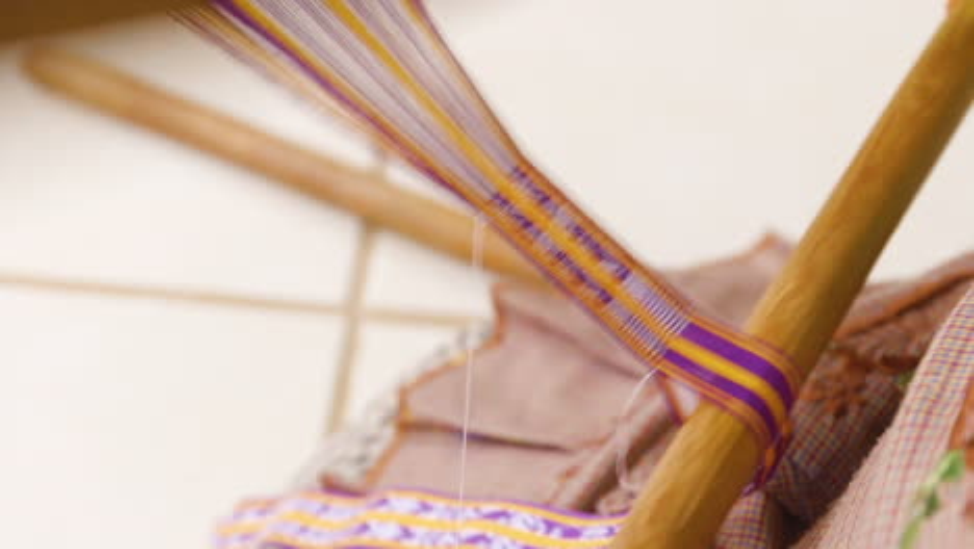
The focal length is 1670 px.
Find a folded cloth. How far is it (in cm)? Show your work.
Pixel: (554, 396)
Endpoints: (363, 487), (787, 250)
Span in the image = √((787 - 363)² + (487 - 250)²) = 486 px
Actual span ≈ 25.5 cm
Depth = focal length · actual span / span in the image = 1670 · 25.5 / 486 = 87.6 cm
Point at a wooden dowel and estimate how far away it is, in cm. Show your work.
Pixel: (271, 157)
Endpoints: (26, 57), (537, 273)
Span in the image = √((537 - 26)² + (273 - 57)²) = 555 px
Actual span ≈ 37.3 cm
Depth = focal length · actual span / span in the image = 1670 · 37.3 / 555 = 112.2 cm
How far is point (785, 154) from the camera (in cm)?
107.7
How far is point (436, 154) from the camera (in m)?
0.67
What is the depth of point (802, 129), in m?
1.08
